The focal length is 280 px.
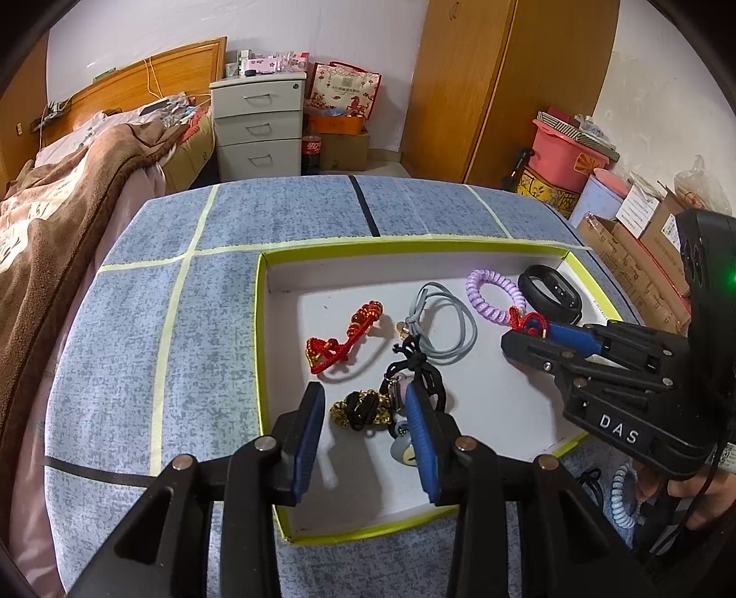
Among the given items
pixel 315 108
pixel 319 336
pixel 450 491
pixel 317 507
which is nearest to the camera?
pixel 450 491

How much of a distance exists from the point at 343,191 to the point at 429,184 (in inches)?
4.48

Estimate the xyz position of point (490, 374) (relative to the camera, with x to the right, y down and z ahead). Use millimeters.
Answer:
(79, 36, 160)

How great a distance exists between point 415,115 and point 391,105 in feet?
0.674

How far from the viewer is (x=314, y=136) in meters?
1.194

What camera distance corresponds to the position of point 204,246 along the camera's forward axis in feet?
0.658

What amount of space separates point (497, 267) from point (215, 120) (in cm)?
122.2

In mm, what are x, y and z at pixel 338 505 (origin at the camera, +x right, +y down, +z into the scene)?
(-11, 85, 107)

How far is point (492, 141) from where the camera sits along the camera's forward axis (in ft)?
2.684

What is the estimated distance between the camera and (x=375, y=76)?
1.060 meters

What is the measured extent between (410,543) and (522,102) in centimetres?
118.2

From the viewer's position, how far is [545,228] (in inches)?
11.90

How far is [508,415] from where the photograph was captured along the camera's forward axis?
5.68 inches

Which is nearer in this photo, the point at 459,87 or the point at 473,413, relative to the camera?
the point at 473,413

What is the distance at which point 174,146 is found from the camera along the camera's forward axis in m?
0.662

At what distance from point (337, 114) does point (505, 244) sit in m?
1.406

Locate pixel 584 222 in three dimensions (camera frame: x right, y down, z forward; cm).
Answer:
(59.1, -25.2, 55.3)

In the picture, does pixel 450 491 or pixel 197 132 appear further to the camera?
pixel 197 132

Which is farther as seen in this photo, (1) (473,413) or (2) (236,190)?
(2) (236,190)

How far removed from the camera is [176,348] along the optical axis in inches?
5.62

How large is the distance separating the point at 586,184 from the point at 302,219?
3.480 ft

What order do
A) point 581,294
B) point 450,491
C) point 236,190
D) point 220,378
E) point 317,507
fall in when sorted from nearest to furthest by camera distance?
point 450,491 < point 317,507 < point 220,378 < point 581,294 < point 236,190

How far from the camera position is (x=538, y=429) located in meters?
0.139
